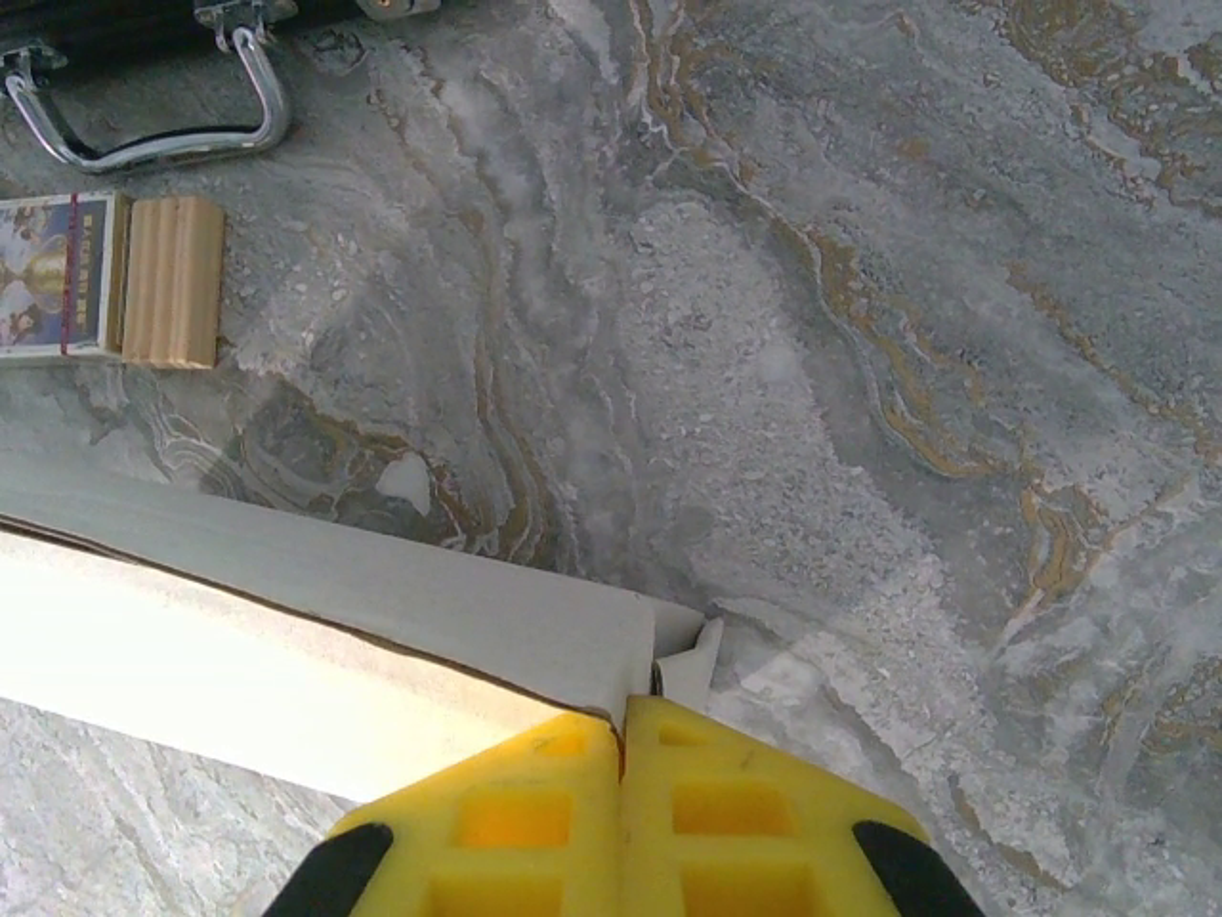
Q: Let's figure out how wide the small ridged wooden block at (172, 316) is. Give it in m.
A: 0.031 meters.
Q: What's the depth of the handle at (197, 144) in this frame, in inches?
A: 10.6 inches.
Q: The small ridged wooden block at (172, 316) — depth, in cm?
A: 26.1 centimeters.
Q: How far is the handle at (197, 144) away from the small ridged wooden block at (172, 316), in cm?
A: 6.5 centimeters.
